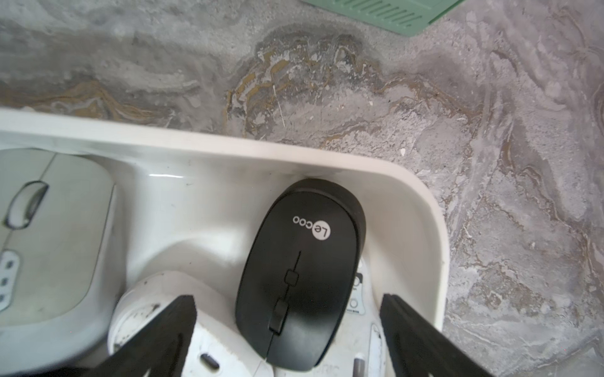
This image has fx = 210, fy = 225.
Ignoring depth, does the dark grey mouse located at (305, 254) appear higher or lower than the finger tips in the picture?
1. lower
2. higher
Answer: 2.
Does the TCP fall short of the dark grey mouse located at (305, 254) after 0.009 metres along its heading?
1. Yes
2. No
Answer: 1.
